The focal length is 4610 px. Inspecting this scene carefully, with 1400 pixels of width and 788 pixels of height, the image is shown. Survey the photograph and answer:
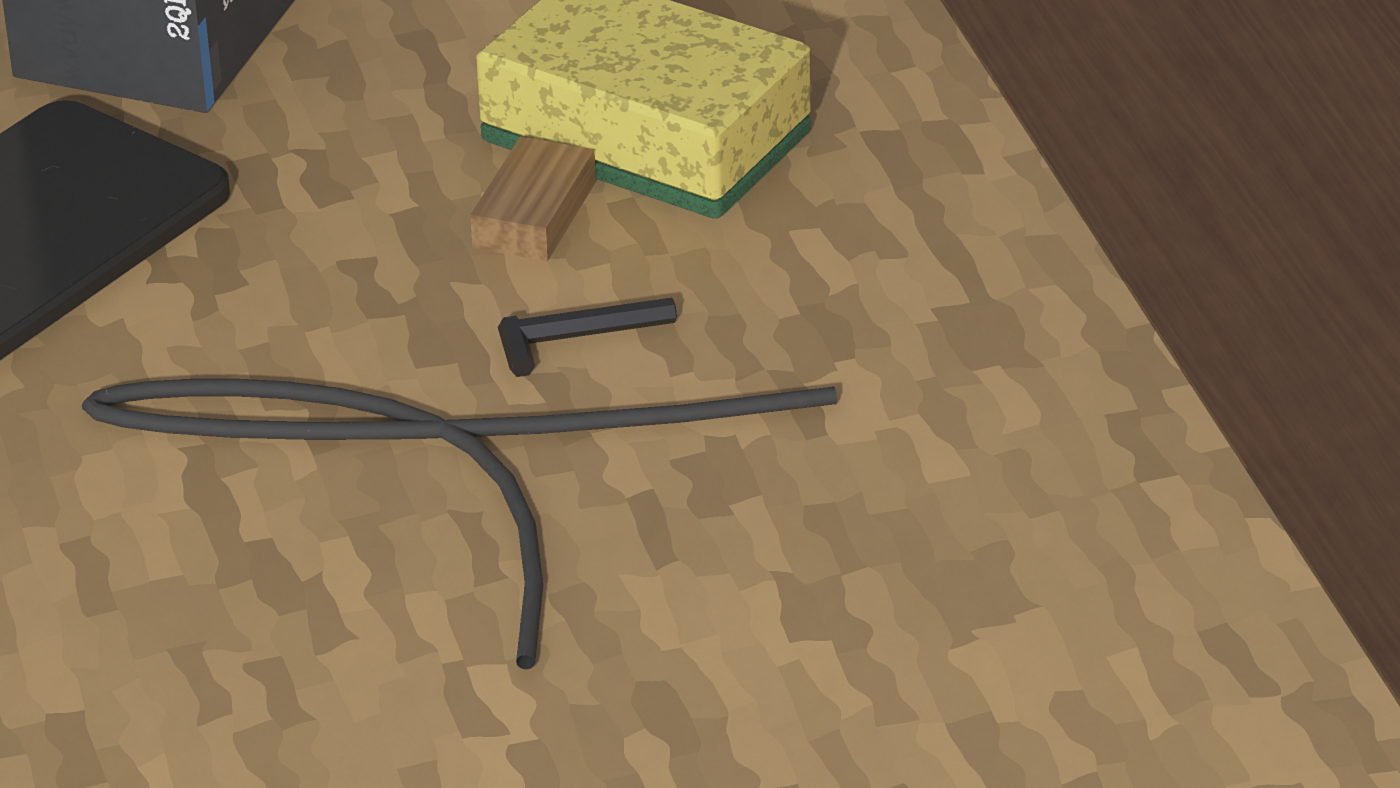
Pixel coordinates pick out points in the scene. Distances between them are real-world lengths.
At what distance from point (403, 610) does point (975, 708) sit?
0.157m

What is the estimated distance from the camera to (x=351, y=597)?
4.062ft

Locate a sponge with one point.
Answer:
(650,95)

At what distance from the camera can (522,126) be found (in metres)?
1.394

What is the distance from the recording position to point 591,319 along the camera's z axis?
132.5cm

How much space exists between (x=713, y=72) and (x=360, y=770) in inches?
11.34

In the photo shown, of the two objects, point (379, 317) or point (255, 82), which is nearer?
point (379, 317)

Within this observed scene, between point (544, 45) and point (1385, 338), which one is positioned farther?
point (1385, 338)

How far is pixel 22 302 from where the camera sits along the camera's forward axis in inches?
52.51

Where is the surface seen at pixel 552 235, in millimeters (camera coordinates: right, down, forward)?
(-43, -47, 1358)

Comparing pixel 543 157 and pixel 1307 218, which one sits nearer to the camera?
pixel 543 157

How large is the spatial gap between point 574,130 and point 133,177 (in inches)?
5.24

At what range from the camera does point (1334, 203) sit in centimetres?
281.6

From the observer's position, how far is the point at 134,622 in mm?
1232

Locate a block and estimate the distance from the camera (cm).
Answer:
(533, 198), 136.3 cm

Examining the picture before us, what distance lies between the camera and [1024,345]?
4.331 feet

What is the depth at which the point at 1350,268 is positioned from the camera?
2.762 metres

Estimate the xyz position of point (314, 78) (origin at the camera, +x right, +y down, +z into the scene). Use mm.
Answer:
(-120, -98, 1438)

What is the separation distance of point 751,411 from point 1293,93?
5.472ft
